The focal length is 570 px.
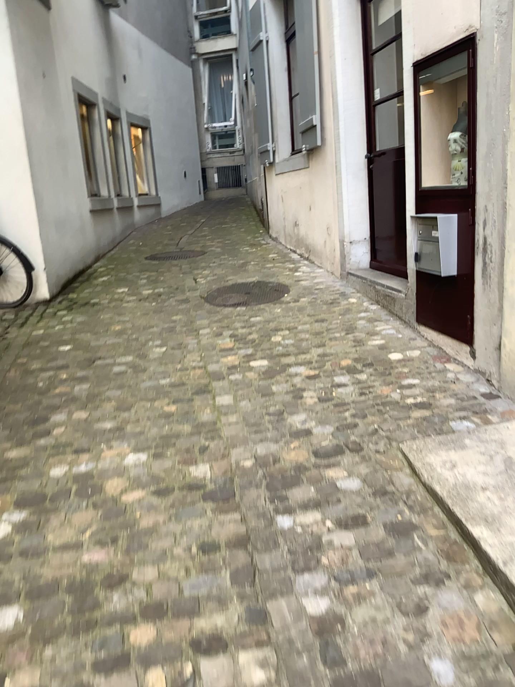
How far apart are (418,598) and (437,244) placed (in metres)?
1.98

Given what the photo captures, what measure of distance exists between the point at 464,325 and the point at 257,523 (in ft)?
5.42

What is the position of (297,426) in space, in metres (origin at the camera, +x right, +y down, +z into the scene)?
(0.19, 0.41, 2.61)

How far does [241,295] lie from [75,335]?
53.4 inches

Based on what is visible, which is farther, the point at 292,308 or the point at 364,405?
the point at 292,308

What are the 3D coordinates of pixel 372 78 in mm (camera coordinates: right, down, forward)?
(921, -2040, 4523)

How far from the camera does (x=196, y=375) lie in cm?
326

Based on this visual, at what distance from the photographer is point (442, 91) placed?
3.17m

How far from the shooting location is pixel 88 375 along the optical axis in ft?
11.1

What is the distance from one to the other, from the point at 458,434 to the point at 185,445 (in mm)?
1175

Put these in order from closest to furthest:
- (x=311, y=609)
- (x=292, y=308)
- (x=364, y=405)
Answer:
(x=311, y=609)
(x=364, y=405)
(x=292, y=308)

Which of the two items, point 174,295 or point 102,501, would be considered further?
point 174,295

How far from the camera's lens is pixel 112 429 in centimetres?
275

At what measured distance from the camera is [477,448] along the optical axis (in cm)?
226

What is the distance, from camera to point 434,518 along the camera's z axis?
1.94 meters

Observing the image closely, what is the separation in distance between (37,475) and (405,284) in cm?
250

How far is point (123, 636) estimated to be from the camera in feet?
5.29

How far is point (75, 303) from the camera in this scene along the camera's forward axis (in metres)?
4.97

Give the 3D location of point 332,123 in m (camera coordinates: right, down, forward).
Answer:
(0.63, -1.75, 4.71)

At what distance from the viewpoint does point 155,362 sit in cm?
350

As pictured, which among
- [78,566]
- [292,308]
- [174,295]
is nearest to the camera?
[78,566]

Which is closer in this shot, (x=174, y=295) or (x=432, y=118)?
(x=432, y=118)

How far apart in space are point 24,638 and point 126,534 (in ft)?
1.54
